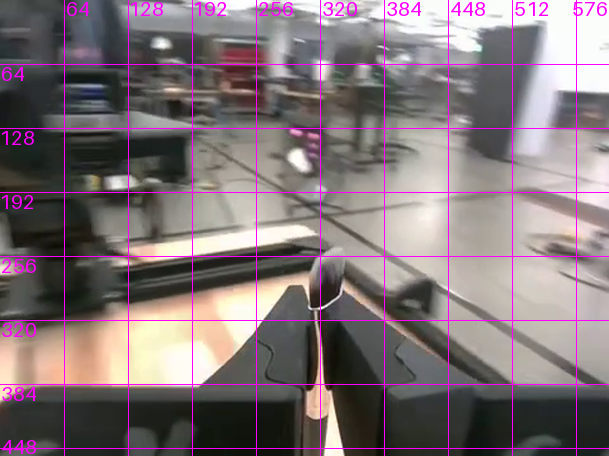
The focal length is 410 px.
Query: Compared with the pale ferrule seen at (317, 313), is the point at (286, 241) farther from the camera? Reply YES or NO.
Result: YES
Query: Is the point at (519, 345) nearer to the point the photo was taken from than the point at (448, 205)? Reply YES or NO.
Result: YES
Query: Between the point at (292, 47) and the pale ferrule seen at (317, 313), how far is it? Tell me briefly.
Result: roughly 18.1 ft
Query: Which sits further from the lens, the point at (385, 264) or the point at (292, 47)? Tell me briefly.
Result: The point at (292, 47).
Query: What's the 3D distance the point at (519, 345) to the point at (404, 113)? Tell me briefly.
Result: approx 13.2 ft
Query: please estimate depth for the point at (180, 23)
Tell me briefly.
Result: Approximately 16.2 ft.
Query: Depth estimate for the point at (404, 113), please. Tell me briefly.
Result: About 17.6 ft from the camera.
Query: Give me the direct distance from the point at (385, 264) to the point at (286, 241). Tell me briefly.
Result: Somewhere around 6.5 ft.
